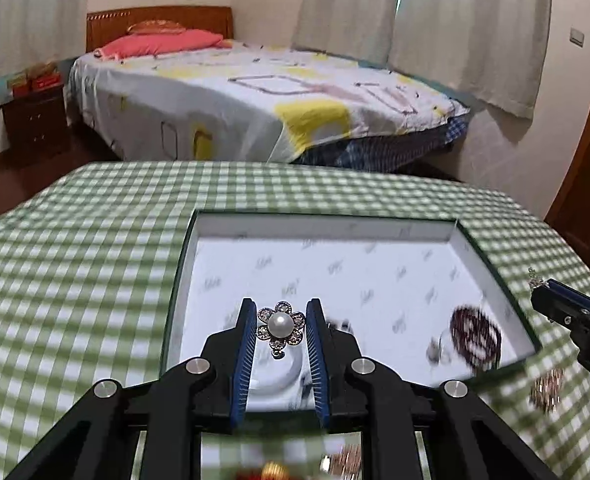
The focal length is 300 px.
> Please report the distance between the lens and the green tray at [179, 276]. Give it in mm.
240 mm
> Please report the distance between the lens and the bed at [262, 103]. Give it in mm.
546 mm
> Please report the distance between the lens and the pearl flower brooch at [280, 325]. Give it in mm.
123 mm
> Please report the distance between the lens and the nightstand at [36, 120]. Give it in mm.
1266 mm
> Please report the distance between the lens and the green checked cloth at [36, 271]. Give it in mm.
243 mm
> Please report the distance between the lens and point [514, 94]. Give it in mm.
1142 mm
